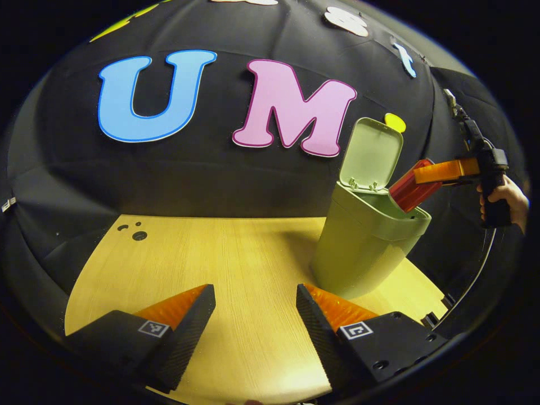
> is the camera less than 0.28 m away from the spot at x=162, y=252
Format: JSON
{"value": false}
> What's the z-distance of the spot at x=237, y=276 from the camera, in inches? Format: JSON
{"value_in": 16.0}
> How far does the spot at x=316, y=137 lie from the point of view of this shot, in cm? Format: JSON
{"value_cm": 49.6}
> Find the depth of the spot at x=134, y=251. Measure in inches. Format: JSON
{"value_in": 15.3}
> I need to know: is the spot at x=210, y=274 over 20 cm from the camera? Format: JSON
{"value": true}
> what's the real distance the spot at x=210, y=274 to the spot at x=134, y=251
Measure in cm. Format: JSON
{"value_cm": 24.1}
